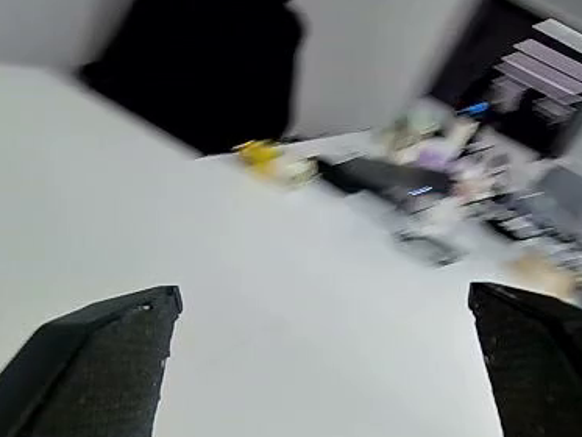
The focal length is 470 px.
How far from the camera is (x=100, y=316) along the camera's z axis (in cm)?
7.3

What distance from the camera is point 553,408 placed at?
0.212ft

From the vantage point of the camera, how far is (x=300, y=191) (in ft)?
2.30

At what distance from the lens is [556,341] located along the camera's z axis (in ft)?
0.21

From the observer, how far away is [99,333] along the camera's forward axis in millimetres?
69

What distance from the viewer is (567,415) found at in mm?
61

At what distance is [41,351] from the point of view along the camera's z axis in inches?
2.55
